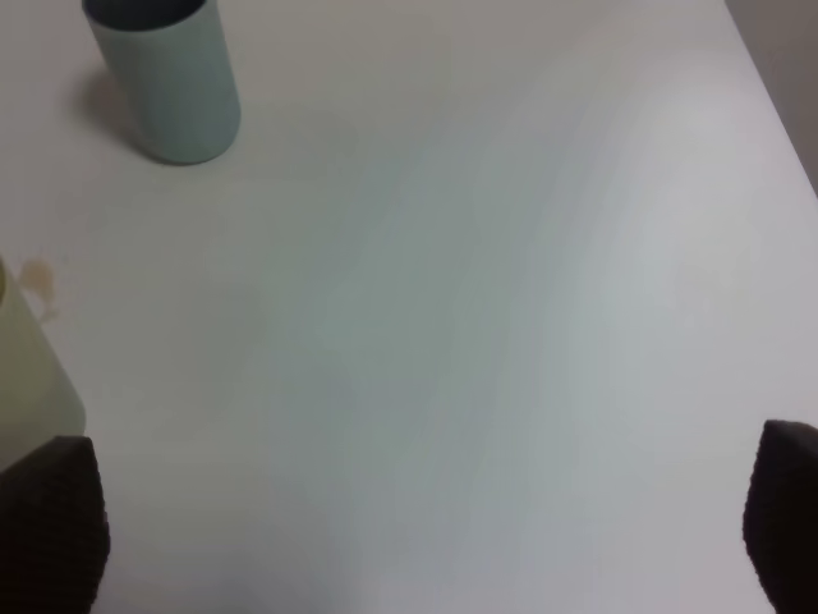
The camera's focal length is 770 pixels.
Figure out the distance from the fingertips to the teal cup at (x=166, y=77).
34.9 centimetres
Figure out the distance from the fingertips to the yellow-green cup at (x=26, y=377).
23.6 centimetres
